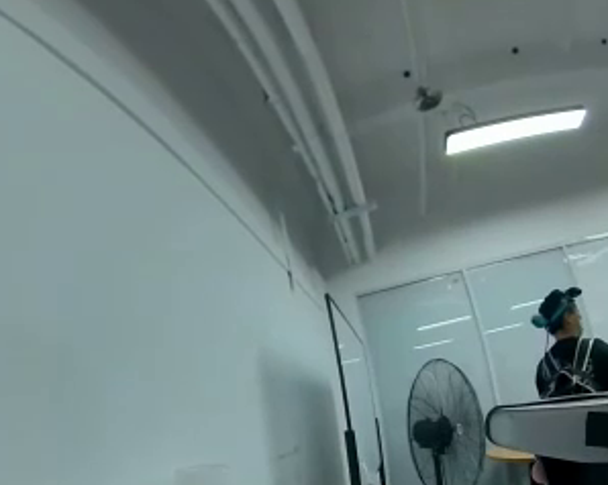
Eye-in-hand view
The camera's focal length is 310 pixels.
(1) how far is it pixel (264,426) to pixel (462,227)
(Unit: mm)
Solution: Somewhere around 2850mm.
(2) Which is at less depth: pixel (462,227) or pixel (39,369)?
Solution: pixel (39,369)
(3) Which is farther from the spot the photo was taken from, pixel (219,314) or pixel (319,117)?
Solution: Pixel (319,117) is the farther one.
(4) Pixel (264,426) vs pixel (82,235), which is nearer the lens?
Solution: That would be pixel (82,235).
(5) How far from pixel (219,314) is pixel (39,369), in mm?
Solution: roughly 662mm
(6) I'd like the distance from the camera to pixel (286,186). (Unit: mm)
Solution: About 3098mm.
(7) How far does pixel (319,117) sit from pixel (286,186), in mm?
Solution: That's roughly 1123mm.
